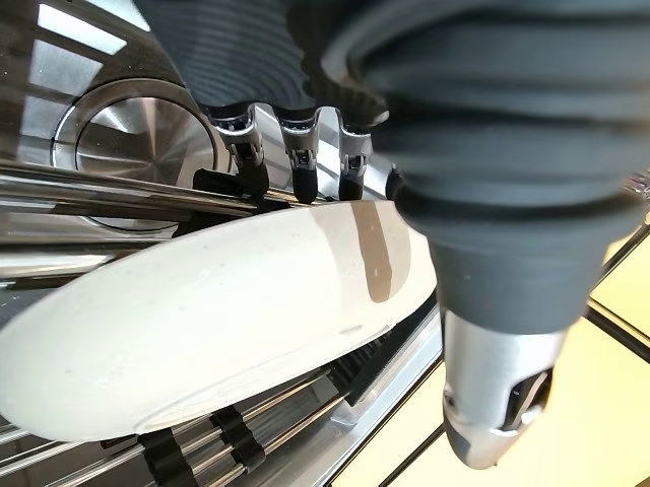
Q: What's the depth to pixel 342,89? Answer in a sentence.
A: The z-distance from the camera to pixel 342,89 is 8.4 centimeters.
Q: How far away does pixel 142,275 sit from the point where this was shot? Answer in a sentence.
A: The z-distance from the camera to pixel 142,275 is 8.5 centimeters.
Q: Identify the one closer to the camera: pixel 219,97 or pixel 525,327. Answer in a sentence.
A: Weighing pixel 219,97 against pixel 525,327 for camera distance, the nearer is pixel 525,327.
